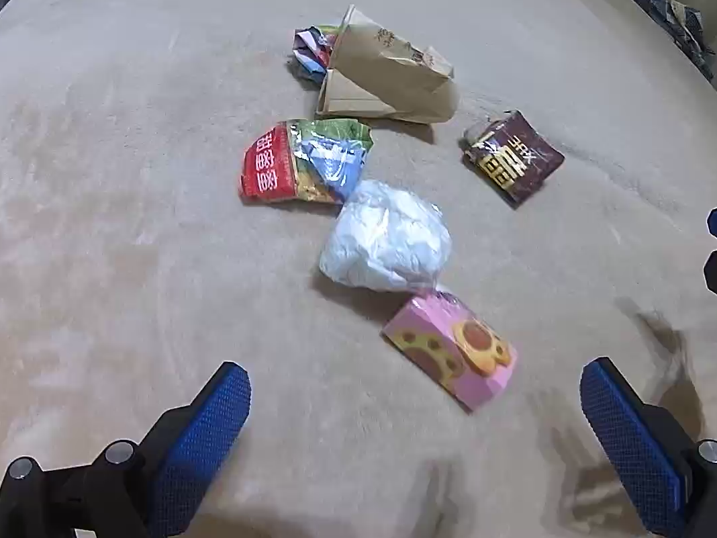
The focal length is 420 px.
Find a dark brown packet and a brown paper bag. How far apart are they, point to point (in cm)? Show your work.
Dark brown packet: at (513, 157), depth ≈ 26.9 cm
Brown paper bag: at (393, 76), depth ≈ 22.8 cm
Difference in the image plane ≈ 8.8 cm
Depth difference = 26.9 - 22.8 = 4.1 cm
Total distance = sqrt(difference in the image plane^2 + depth difference^2) = sqrt(8.8^2 + 4.1^2) = 9.7 cm
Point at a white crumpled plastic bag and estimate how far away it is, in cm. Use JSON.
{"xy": [386, 244], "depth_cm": 17.7}
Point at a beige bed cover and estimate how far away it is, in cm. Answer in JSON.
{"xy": [80, 207], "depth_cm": 16.1}
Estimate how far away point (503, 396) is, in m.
0.207
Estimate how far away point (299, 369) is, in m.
0.172
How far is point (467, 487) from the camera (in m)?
0.175
